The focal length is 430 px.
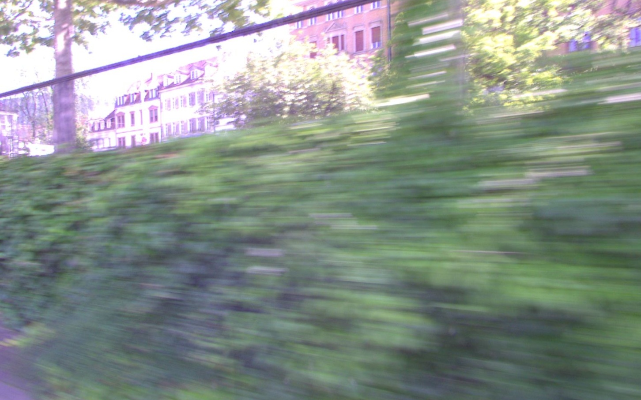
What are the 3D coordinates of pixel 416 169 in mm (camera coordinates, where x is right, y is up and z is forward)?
(468, 146, 2173)

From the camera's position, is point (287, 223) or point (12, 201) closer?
point (287, 223)

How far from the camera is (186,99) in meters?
3.78

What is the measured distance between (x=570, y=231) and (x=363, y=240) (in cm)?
90

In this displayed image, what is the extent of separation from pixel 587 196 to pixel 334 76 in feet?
5.80

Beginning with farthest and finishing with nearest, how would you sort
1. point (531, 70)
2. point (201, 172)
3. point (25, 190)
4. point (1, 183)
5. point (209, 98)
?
1. point (1, 183)
2. point (25, 190)
3. point (209, 98)
4. point (201, 172)
5. point (531, 70)

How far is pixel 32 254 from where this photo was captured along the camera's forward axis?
387 cm

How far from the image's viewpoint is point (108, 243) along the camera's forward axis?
10.8ft

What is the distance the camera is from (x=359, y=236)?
6.88 ft

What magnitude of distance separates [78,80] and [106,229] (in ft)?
6.54

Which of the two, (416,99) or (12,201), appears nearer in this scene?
(416,99)

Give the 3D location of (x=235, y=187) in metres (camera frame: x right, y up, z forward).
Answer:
(-0.56, 0.08, 2.83)

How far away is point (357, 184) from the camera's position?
217 cm

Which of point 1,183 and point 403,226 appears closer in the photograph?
point 403,226

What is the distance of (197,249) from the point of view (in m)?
2.76

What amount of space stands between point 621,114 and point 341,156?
140 centimetres

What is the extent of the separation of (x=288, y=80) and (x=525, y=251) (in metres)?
2.02

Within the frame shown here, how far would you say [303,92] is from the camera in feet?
10.6

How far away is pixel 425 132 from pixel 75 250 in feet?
10.6

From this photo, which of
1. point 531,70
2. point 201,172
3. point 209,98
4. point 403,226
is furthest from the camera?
point 209,98

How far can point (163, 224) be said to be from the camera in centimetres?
297

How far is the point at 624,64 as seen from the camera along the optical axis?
91.1 inches

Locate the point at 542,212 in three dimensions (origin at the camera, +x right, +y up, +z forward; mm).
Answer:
(986, -55, 2014)
